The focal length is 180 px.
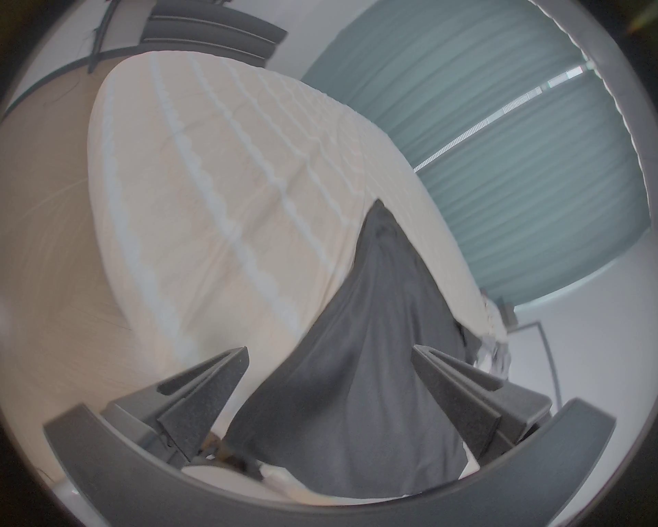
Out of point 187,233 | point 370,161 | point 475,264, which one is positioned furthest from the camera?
point 475,264

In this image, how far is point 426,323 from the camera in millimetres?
284

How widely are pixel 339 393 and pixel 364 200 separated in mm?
291

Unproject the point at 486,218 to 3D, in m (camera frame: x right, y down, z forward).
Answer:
(1.329, -0.372, 1.161)

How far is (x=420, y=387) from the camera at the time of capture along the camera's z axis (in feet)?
0.69

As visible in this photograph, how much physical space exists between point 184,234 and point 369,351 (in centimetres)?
19.9

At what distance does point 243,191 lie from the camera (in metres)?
0.15

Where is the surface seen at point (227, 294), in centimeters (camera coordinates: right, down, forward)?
(-7.3, 2.2, 11.7)

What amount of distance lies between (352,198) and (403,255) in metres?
0.14

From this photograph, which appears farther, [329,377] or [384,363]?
[384,363]

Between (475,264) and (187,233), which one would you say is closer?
(187,233)

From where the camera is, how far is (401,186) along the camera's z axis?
560mm

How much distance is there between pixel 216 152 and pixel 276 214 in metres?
0.10

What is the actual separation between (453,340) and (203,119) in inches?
24.47

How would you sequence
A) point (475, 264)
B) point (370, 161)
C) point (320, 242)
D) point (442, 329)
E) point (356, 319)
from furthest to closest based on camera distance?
point (475, 264), point (370, 161), point (442, 329), point (320, 242), point (356, 319)

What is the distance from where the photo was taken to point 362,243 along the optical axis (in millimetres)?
234

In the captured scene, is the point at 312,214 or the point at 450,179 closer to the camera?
the point at 312,214

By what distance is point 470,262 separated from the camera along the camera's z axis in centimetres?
138.5

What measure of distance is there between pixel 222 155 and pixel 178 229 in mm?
98

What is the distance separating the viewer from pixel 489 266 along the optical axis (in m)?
1.29

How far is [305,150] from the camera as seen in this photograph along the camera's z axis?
0.25m

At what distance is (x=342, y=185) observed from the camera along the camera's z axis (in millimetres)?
277

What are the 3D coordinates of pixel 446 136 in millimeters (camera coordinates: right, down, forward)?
(943, -1014, 1070)
